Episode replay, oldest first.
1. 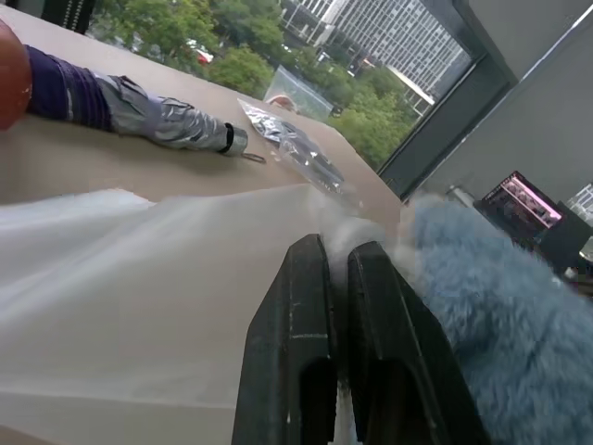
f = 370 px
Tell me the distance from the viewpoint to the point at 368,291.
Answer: 70 millimetres.
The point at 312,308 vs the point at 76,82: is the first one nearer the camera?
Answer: Yes.
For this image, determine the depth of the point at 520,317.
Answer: 81 millimetres.
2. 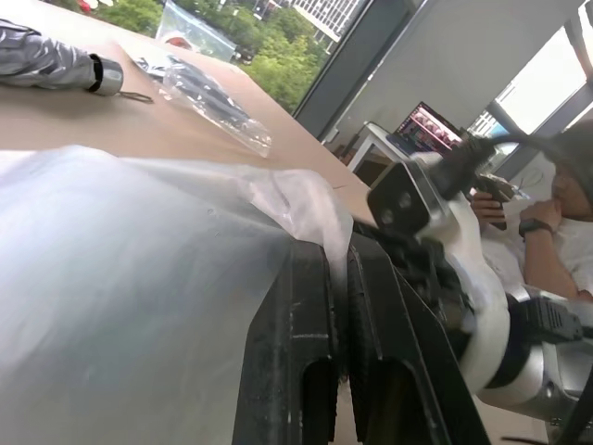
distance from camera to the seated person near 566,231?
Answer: 903 millimetres.
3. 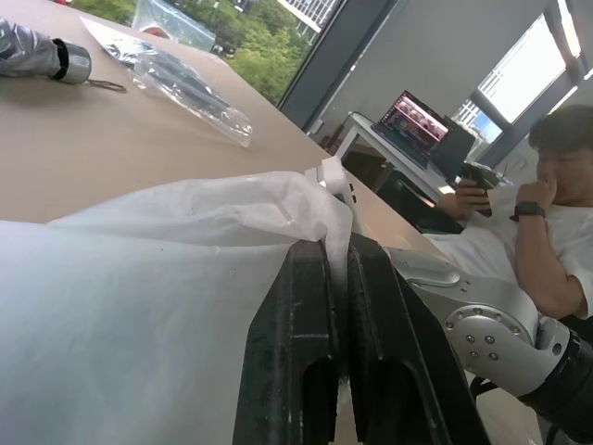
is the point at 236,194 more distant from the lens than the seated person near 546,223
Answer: No.
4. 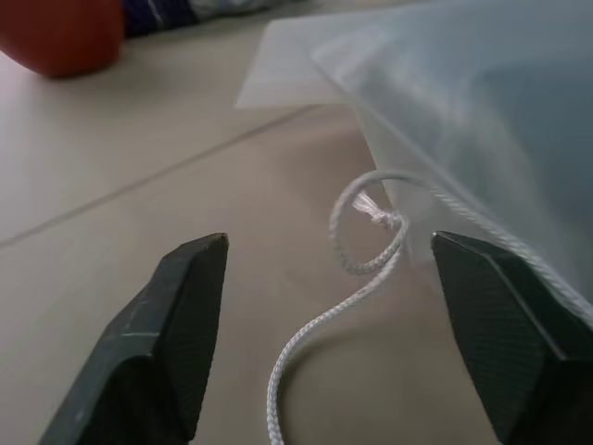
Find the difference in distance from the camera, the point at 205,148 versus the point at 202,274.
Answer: 118 millimetres.
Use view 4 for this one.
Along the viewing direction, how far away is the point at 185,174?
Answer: 183 millimetres.
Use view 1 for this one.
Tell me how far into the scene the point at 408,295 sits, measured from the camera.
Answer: 70 millimetres.
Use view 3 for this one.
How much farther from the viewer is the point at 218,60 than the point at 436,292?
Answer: 569 millimetres.
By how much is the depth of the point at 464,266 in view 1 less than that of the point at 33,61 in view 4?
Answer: 151 millimetres.
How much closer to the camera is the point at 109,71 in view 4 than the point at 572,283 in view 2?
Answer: 586 millimetres.
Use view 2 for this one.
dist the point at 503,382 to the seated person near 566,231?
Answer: 937 millimetres.
